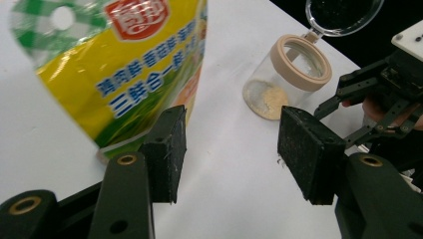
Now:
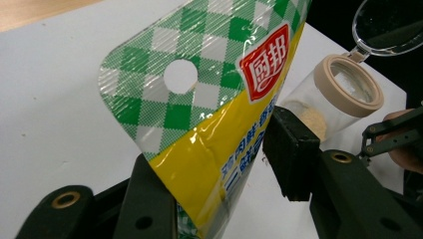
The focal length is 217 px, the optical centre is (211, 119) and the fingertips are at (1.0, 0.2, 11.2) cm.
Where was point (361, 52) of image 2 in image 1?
[316, 32]
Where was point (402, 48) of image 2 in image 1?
[348, 29]
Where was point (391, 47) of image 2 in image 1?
[340, 28]
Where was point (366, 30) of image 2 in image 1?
[319, 12]
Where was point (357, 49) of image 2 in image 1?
[312, 29]
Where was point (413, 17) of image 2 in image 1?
[357, 1]
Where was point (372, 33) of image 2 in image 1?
[325, 15]
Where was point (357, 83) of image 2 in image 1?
[312, 61]
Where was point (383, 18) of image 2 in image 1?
[334, 1]
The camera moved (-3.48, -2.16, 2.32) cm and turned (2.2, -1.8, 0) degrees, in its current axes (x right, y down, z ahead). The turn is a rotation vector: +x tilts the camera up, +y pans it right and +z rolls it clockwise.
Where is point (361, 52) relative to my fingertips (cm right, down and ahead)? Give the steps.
In image 1: (316, 32)
Lens distortion: small
Corrected for the turn = (316, 32) rotated by (-2.2, 1.8, 0) degrees = (323, 40)
Parallax in x = 323 - 361 = -38 px
Pixels from centre = 323 - 211 = 112 px
Depth = (focal length × move right - pixels from centre × move ahead) / parallax = (217 × (-3.48) - 112 × 2.32) / (-38) = (-755.16 - 259.84) / (-38) = -1015 / (-38) = 26.7 cm
Right of the camera ≈ 18.6 cm
Down from the camera ≈ -8.4 cm
Offset = (right, down, depth) - fingertips = (18.6, -8.4, 26.7) - (1.0, 0.2, 11.2) = (17.6, -8.6, 15.5) cm
Between the fingers? no
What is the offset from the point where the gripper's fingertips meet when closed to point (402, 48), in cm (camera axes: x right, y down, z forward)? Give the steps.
In image 1: (348, 29)
Lens distortion: small
Corrected for the turn = (348, 29) rotated by (-2.2, 1.8, 0) degrees = (356, 37)
Parallax in x = 356 - 402 = -46 px
Pixels from centre = 356 - 211 = 145 px
Depth = (focal length × move right - pixels from centre × move ahead) / parallax = (217 × (-3.48) - 145 × 2.32) / (-46) = (-755.16 - 336.4) / (-46) = -1091.56 / (-46) = 23.7 cm
Right of the camera ≈ 21.0 cm
Down from the camera ≈ -7.9 cm
Offset = (right, down, depth) - fingertips = (21.0, -7.9, 23.7) - (1.0, 0.2, 11.2) = (20.0, -8.1, 12.5) cm
Between the fingers? no
